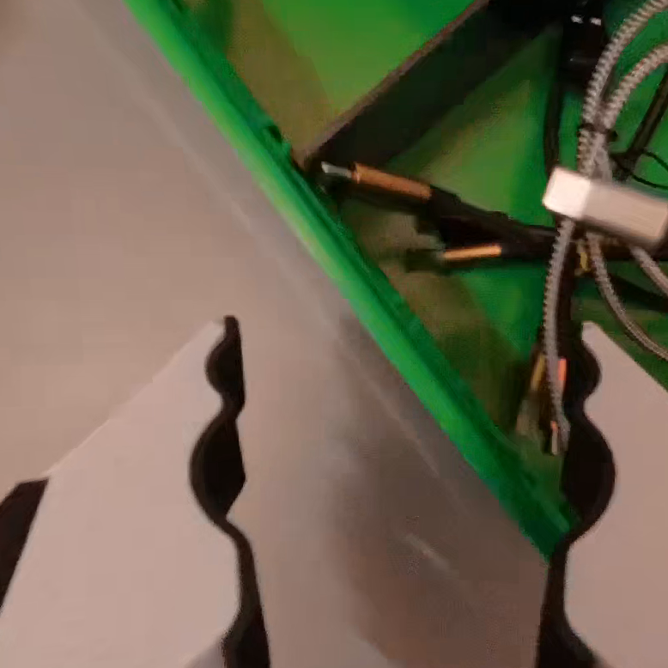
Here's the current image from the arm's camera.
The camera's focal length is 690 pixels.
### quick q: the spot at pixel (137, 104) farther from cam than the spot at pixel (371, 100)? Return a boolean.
True

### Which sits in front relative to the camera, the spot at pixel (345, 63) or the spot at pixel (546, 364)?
The spot at pixel (546, 364)

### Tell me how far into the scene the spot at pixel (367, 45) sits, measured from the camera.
226 mm

